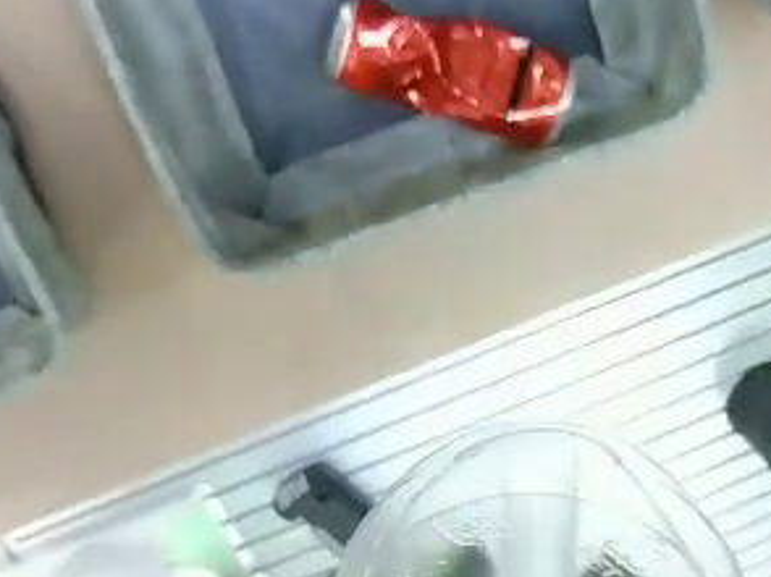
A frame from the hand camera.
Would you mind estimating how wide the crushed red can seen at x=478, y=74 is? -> 53 mm
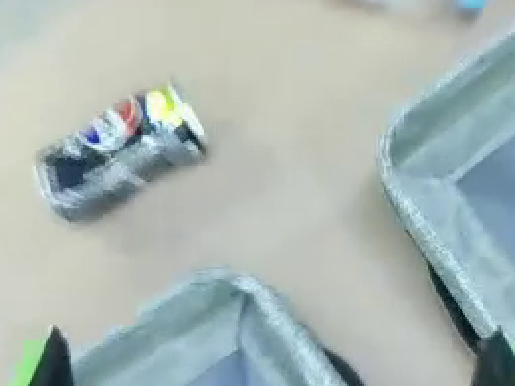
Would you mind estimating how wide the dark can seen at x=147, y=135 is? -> 59 mm
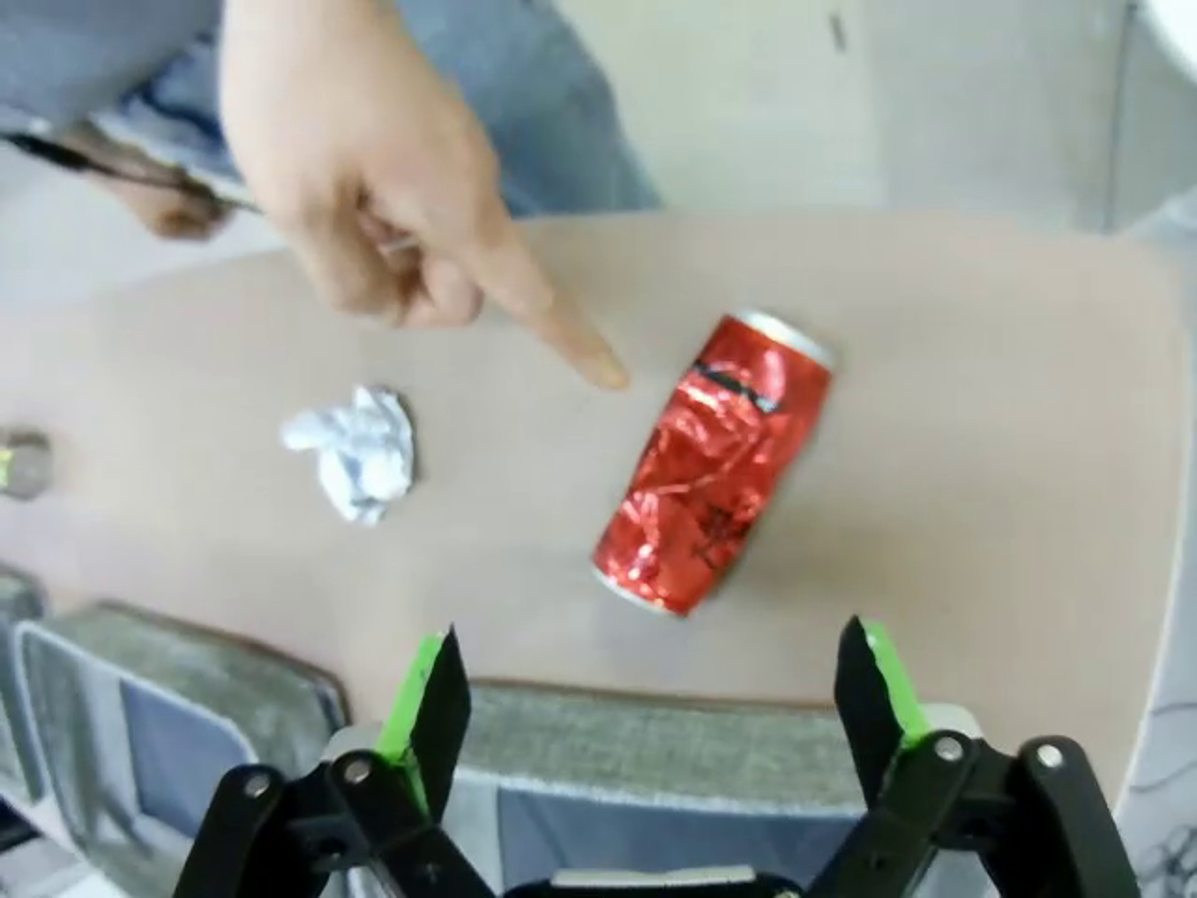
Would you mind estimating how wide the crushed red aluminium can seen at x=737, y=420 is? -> 56 mm
